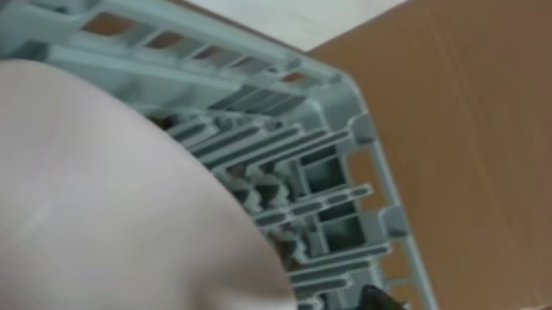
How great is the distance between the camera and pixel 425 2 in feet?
1.94

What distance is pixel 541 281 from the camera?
53.2 cm

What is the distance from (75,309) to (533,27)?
0.58 meters

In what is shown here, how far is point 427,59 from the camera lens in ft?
1.94

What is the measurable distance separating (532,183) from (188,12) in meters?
0.47

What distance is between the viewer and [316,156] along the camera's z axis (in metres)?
0.47

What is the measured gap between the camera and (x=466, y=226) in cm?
56.9

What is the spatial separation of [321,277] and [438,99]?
0.29 metres

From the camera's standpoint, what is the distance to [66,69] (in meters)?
0.21

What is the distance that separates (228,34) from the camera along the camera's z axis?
25.5cm

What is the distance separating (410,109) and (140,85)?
0.43 meters

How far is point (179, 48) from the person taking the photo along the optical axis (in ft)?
0.81

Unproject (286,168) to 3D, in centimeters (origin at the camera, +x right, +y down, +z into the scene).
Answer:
(1.0, 1.4, 45.1)

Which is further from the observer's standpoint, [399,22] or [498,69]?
[399,22]

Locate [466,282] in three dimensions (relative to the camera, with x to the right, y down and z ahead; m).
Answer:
(0.237, 0.160, 0.569)

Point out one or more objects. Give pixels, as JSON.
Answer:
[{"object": "cream bowl", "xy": [18, 235]}]

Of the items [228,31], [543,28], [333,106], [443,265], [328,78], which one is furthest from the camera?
[443,265]

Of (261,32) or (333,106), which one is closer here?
(333,106)
